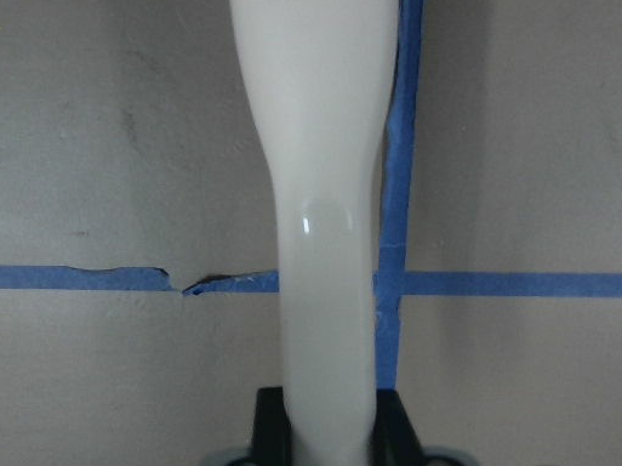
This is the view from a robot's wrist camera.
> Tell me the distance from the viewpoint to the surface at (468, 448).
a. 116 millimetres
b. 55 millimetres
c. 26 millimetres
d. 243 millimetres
d. 243 millimetres
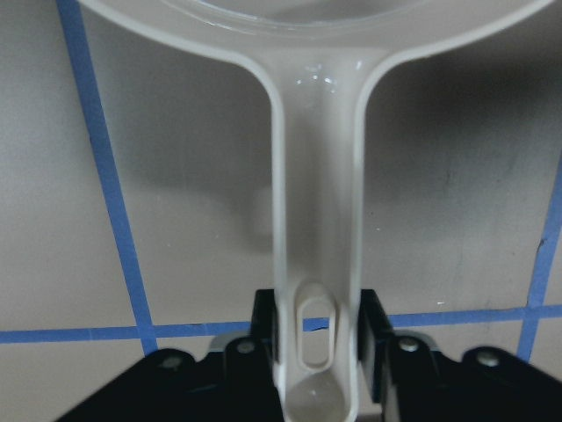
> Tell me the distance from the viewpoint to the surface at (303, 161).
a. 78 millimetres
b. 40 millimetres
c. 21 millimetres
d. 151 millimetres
d. 151 millimetres
